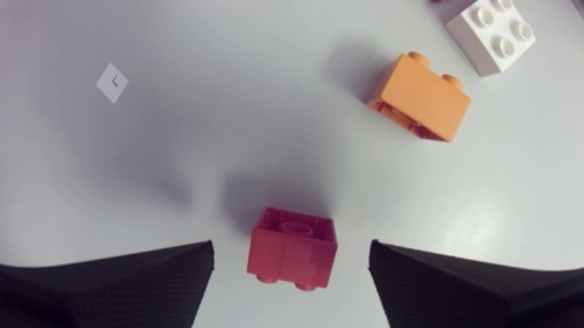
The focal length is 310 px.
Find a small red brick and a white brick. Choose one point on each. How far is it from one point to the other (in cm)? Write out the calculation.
Small red brick: at (293, 246), depth ≈ 10.8 cm
White brick: at (490, 30), depth ≈ 10.3 cm
Difference in the image plane ≈ 12.2 cm
Depth difference = 10.8 − 10.3 = 0.5 cm
Distance = √(difference in the image plane² + depth difference²) = √(12.2² + 0.5²) = 12.2 cm
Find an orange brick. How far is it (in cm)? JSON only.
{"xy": [424, 95], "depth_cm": 9.9}
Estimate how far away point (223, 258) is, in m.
0.145
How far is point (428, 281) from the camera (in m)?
0.069
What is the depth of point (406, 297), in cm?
8.0
